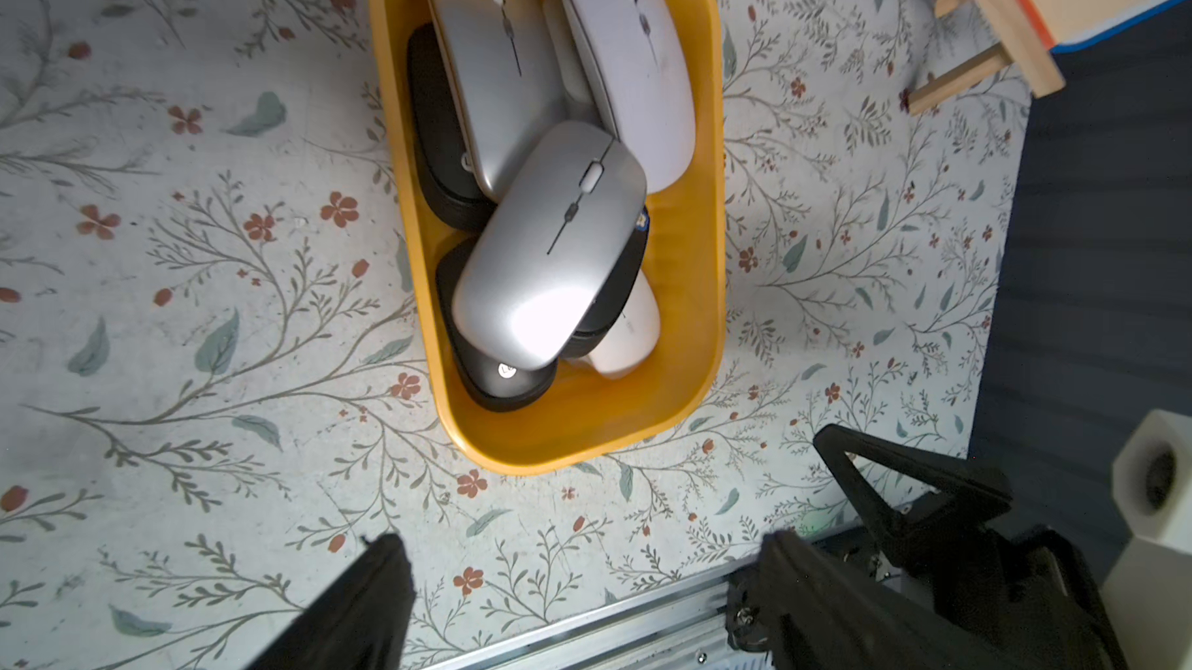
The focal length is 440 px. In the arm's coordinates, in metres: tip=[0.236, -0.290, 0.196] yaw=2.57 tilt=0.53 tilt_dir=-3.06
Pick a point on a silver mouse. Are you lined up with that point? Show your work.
Silver mouse: pixel (550, 245)
Going straight down, the gripper lands at: (458, 369)
Offset right in the image ≈ 0.030 m
Offset up in the image ≈ 0.059 m
Image right, in the arm's axes = (cos(yaw), sin(yaw)) = (cos(2.57), sin(2.57)) = (-0.841, 0.541)
Image up, in the arm's axes = (-sin(yaw), cos(yaw)) = (-0.541, -0.841)
Move = offset right × image right + offset up × image up = 0.030 × (-0.841, 0.541) + 0.059 × (-0.541, -0.841) = (-0.057, -0.033) m
New position = tip + move = (0.236, -0.290) + (-0.057, -0.033) = (0.179, -0.323) m
Length of the move = √((-0.057)² + (-0.033)²) = 0.066 m
Lined up (within 0.02 m)? 0.066 ≥ 0.02, so no
